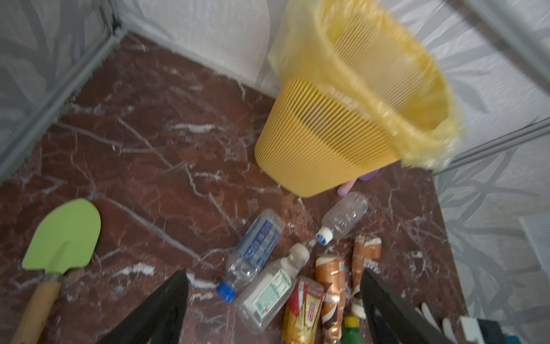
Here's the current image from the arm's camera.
| the surface at [440, 231] distance from lens | 68 cm. |
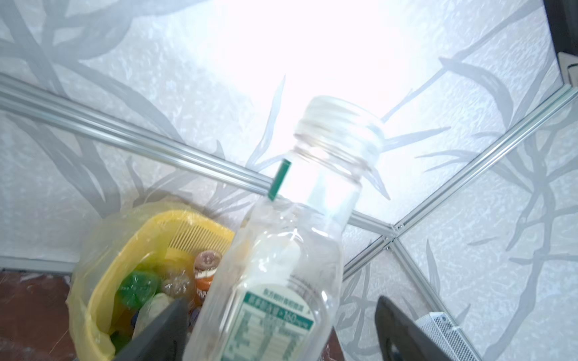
| the surface at [183, 157] distance from lens | 42 cm. |
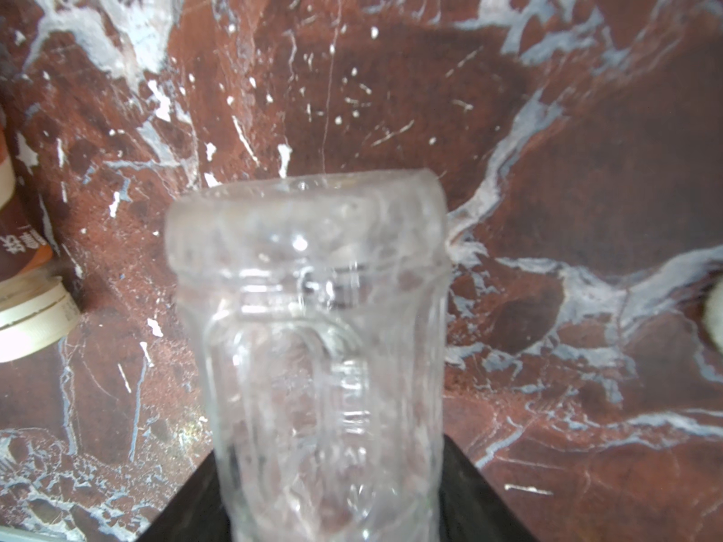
| the surface at [105, 82] distance from lens | 10 cm. |
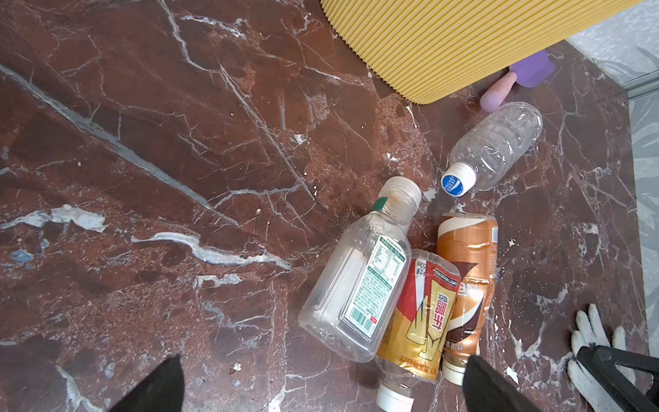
| the surface at [200, 239] distance from lens | 24 cm. |
